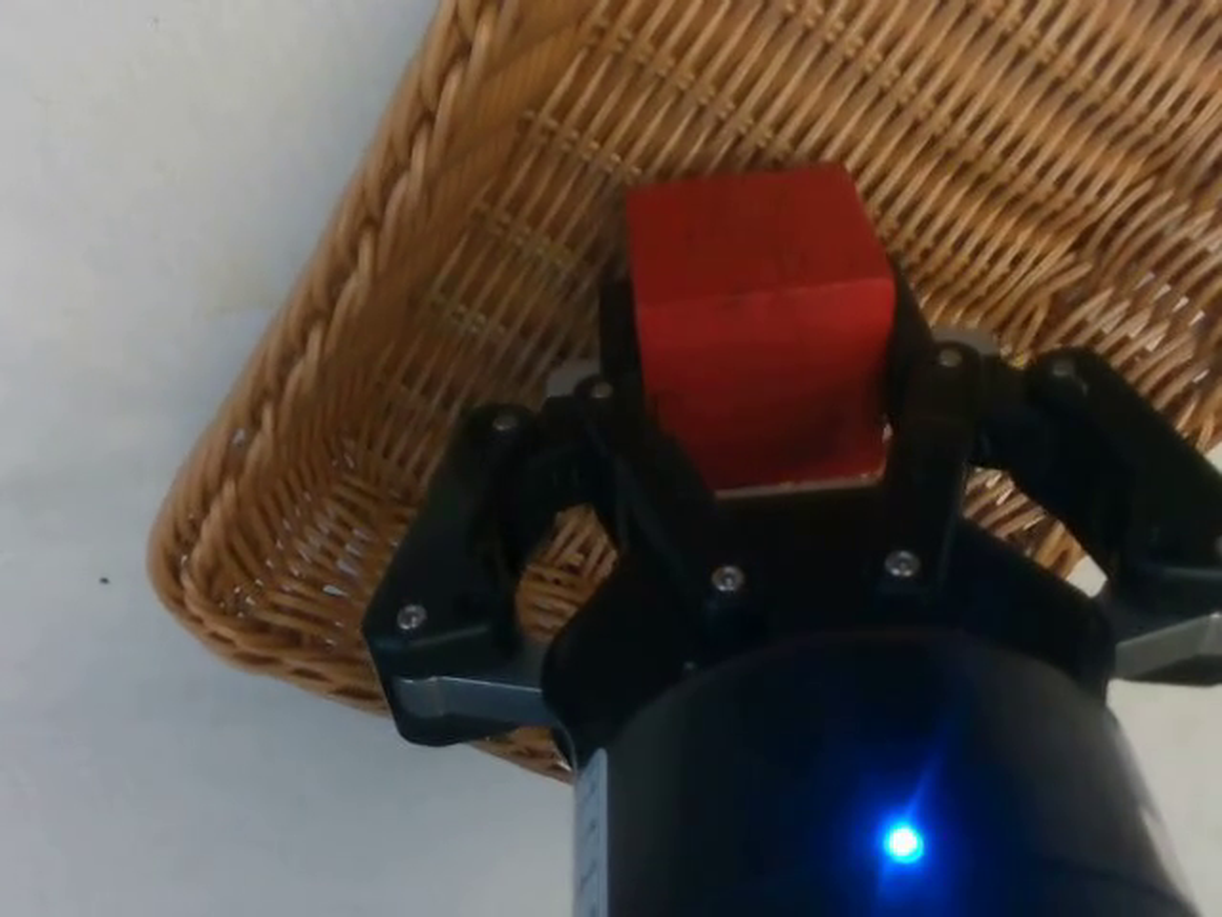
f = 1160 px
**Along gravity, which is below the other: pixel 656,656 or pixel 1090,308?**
Pixel 1090,308.

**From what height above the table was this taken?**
271 mm.

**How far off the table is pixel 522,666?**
165 mm.

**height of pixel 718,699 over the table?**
190 mm.

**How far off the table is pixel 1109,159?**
15 mm.

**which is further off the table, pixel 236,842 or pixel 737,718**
Pixel 737,718.

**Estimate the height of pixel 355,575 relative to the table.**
38 mm.

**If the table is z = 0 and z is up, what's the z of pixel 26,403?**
0 mm.

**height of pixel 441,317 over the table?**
15 mm.

